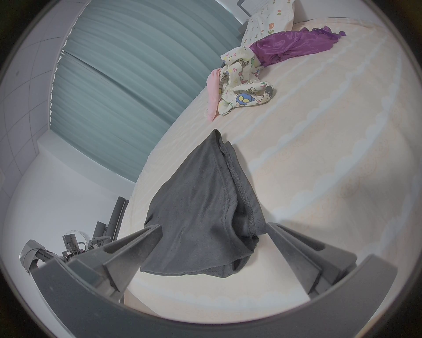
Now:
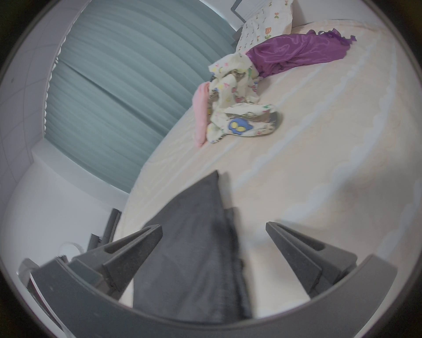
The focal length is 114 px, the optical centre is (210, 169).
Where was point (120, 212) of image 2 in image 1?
[126, 201]
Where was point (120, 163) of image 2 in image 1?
[127, 152]
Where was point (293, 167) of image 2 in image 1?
[281, 116]
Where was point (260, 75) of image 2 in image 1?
[261, 64]
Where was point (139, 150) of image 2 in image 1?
[146, 139]
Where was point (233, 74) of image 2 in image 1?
[239, 62]
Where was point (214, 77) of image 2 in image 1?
[224, 64]
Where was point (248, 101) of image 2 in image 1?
[251, 82]
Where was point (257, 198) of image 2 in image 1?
[258, 138]
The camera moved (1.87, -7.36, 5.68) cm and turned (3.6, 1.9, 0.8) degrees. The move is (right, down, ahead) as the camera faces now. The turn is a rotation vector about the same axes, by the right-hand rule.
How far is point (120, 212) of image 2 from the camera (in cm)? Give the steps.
In image 1: (126, 201)
Lens distortion: too large to triangulate
Estimated depth: about 184.5 cm
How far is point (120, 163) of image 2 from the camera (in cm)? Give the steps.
In image 1: (127, 152)
Lens distortion: too large to triangulate
Estimated depth: about 170.7 cm
